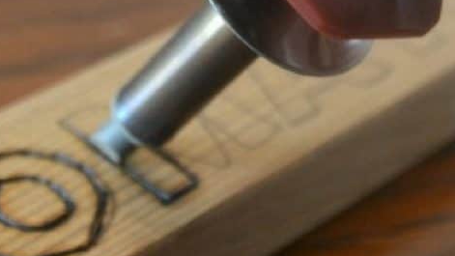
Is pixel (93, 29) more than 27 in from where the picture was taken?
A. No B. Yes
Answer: A.
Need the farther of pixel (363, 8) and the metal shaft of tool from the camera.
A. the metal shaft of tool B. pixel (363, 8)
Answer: A.
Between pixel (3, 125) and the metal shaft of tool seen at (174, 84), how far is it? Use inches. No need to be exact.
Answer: 1 in
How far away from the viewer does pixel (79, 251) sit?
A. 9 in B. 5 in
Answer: A.
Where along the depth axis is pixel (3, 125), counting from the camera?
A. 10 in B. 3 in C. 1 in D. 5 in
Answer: A.
